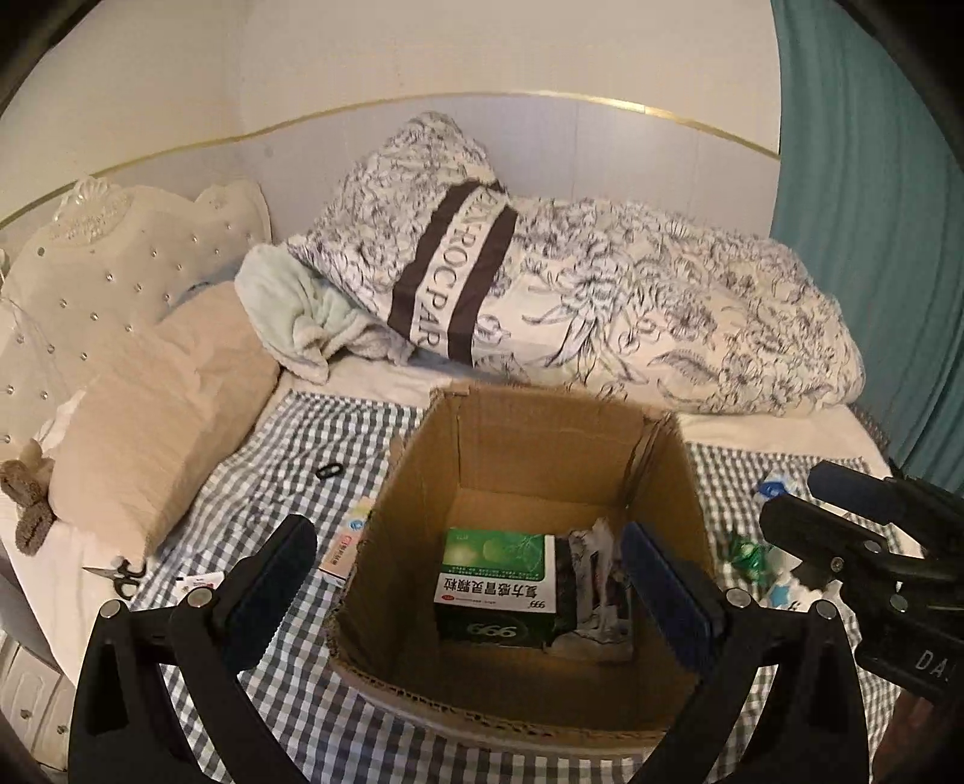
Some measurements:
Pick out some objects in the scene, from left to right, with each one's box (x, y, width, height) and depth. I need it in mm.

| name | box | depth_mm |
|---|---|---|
| light green fleece blanket | [235, 245, 179, 139] | 577 |
| white floral blanket | [287, 113, 577, 301] | 509 |
| black scissors | [314, 461, 31, 20] | 445 |
| brown cardboard box | [326, 385, 386, 372] | 383 |
| green medicine box | [434, 528, 123, 120] | 254 |

